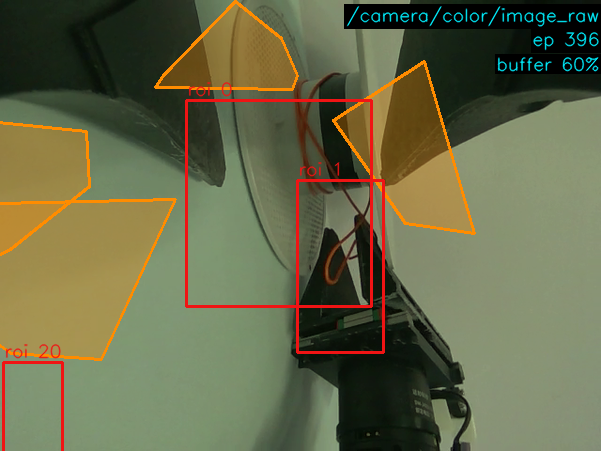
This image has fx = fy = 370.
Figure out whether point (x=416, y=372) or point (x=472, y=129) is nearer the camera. Point (x=472, y=129).
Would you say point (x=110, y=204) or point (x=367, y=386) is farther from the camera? Point (x=367, y=386).
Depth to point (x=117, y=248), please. Approx. 10.3 centimeters.
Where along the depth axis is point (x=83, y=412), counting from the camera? Approx. 8.7 centimeters.
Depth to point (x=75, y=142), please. Approx. 9.1 centimeters.
